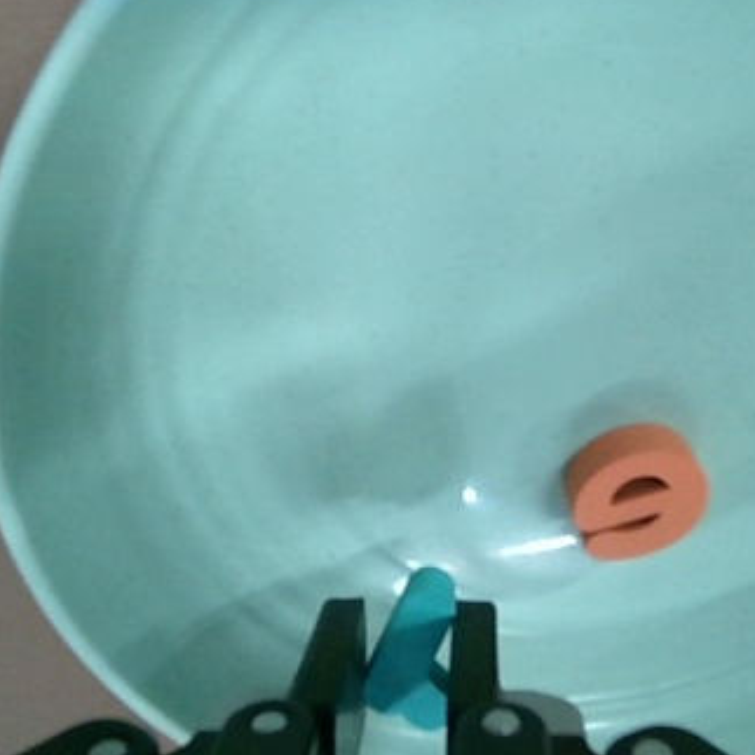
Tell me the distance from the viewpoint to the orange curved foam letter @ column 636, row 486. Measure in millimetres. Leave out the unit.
165
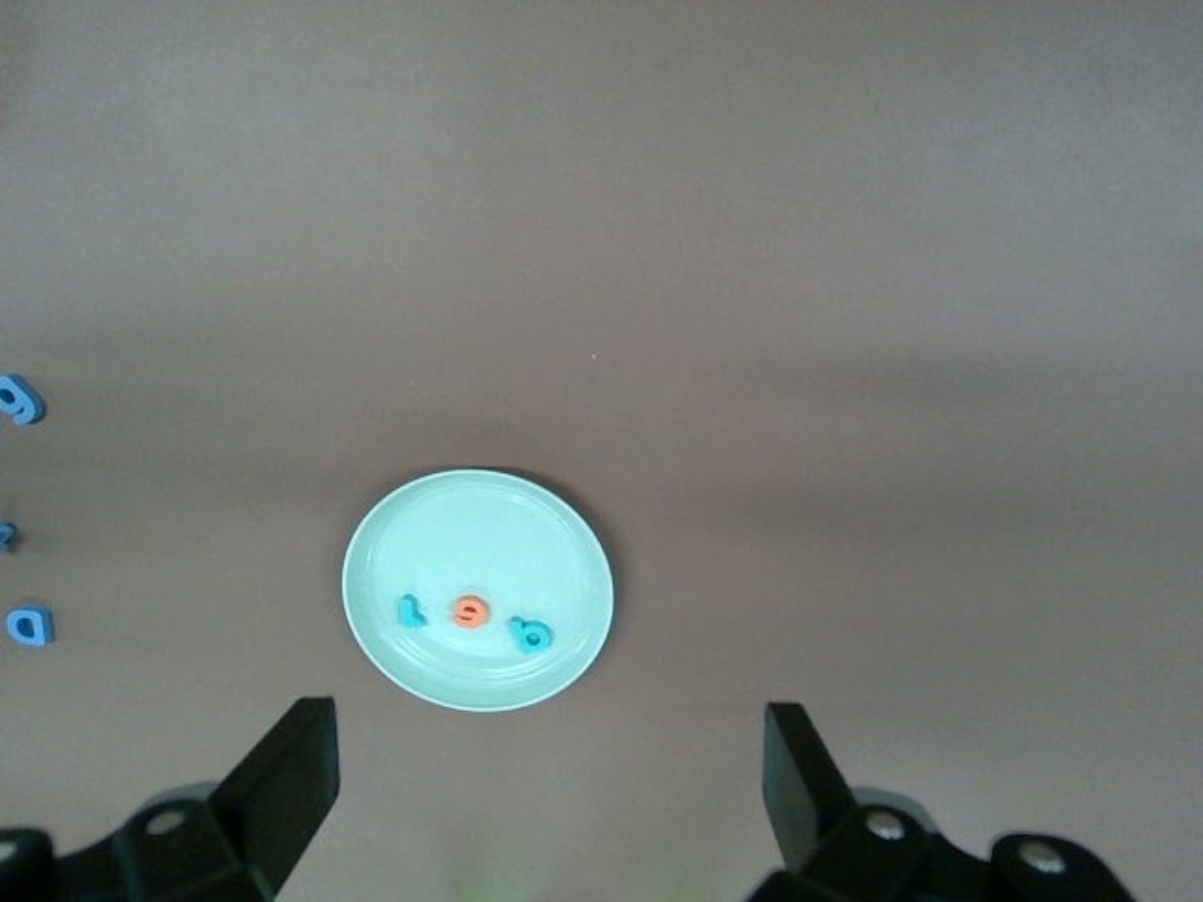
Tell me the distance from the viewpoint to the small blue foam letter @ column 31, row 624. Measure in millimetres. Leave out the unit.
574
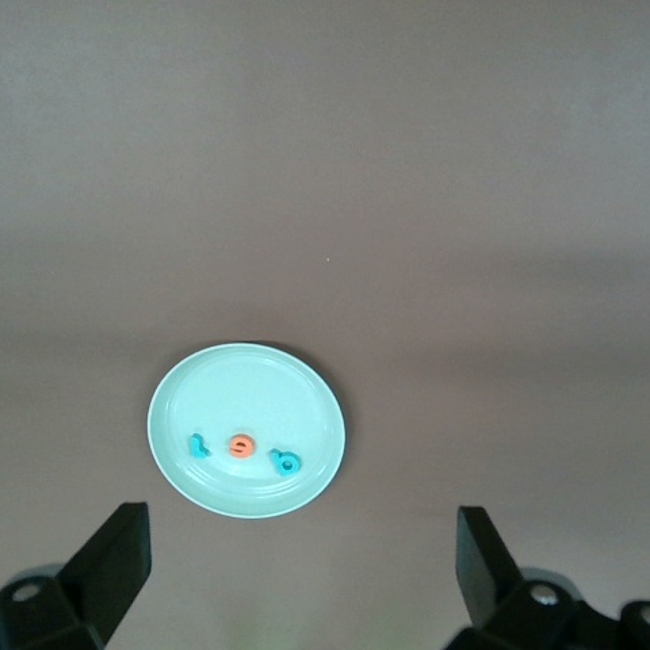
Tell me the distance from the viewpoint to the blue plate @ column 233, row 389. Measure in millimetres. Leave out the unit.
532
